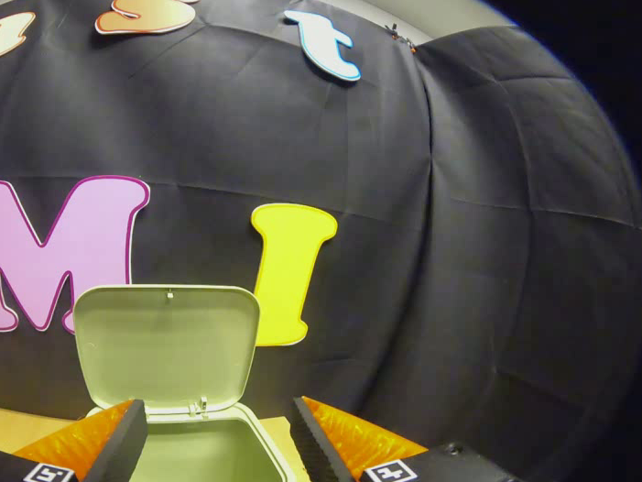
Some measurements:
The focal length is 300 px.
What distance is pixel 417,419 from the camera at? ~58.6 centimetres
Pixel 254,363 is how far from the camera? ~52.1 centimetres
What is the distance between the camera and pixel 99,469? ~4.4 centimetres
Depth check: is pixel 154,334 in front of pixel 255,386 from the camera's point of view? Yes
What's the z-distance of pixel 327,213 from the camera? ~53.0 centimetres
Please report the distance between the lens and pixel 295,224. ~50.1 centimetres
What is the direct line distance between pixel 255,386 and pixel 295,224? ~38.7 centimetres
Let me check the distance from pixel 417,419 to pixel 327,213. ~59.1 centimetres
